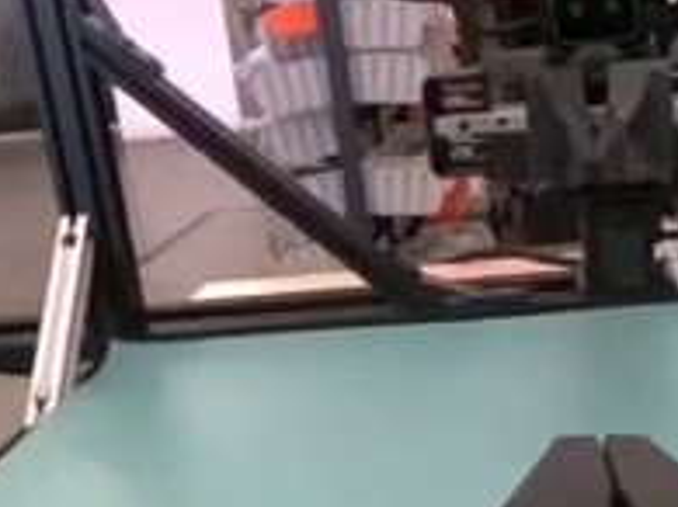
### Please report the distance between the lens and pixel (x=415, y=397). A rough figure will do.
About 64 centimeters from the camera.

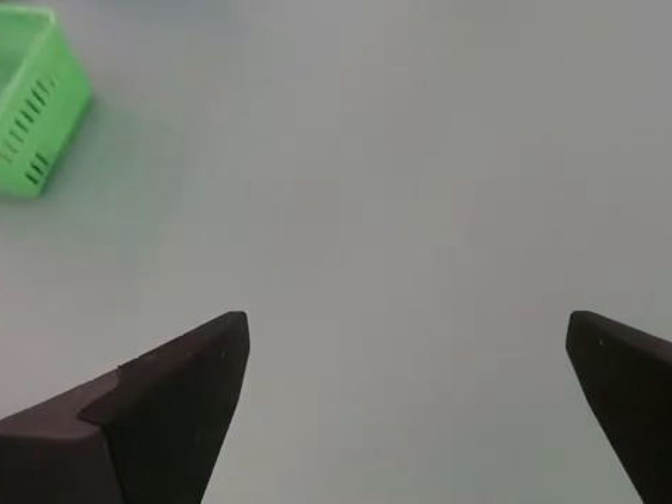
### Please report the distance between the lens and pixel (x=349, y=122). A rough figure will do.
About 30 centimeters from the camera.

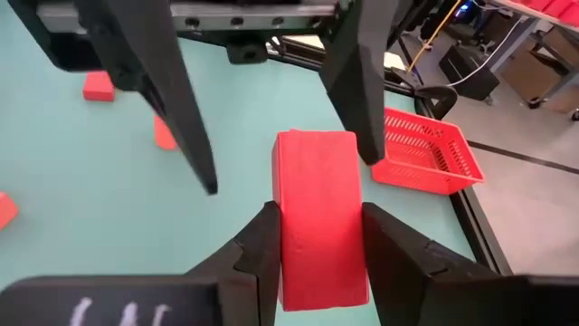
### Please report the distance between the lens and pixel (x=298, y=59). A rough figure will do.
About 52 centimeters from the camera.

